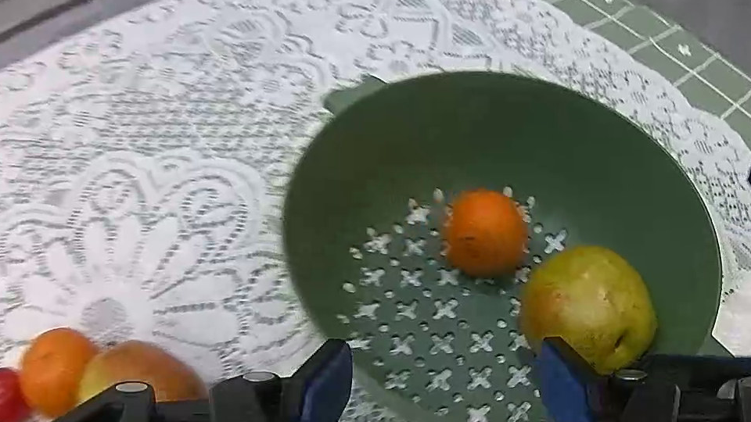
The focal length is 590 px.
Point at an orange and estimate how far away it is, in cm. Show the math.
Position in the image: (486, 231)
Opposite edges: (485, 190), (485, 277)
Size in the image = 277 - 190 = 87 px
Real size: about 4.6 cm
Depth = focal length * real size / size in the image = 590 * 4.6 / 87 = 31.2 cm
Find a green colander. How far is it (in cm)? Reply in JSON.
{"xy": [438, 345], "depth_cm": 29.9}
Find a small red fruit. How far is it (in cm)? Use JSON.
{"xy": [3, 405], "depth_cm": 22.1}
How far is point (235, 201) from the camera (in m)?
0.34
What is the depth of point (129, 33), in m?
0.45
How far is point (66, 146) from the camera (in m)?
0.36
